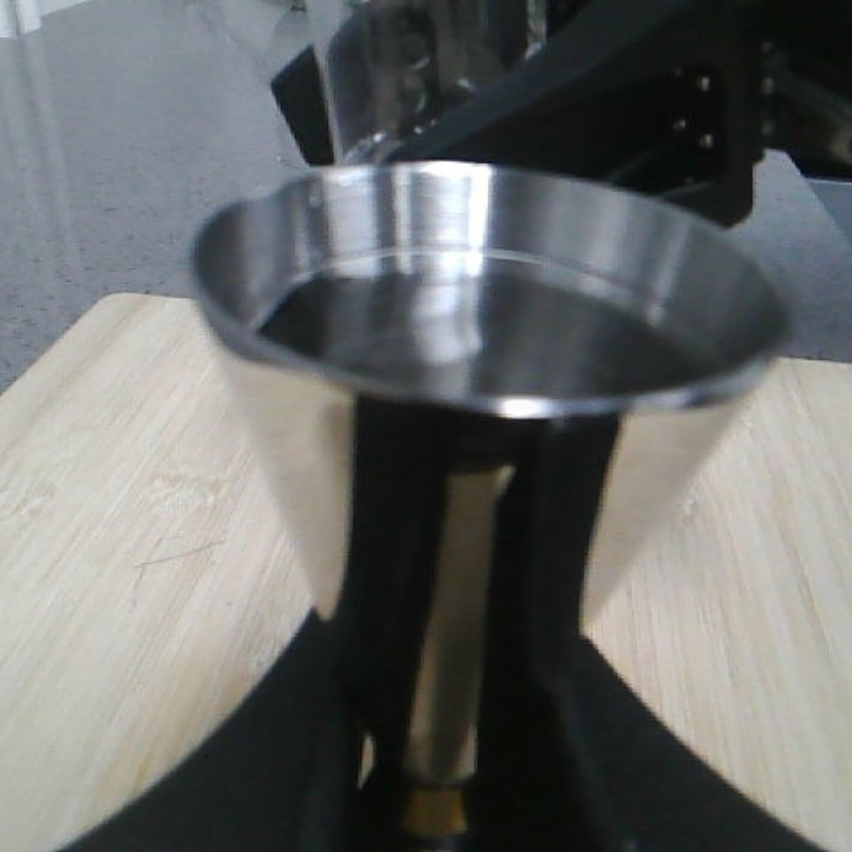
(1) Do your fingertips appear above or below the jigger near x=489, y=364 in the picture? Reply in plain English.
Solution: The fingertips appear below the jigger near x=489, y=364 in the picture.
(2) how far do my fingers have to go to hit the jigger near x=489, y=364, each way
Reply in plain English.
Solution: The arm brings its fingertips to the jigger near x=489, y=364 by translating the gripper 0.5 cm right, 4.3 cm up and 1.3 cm back.
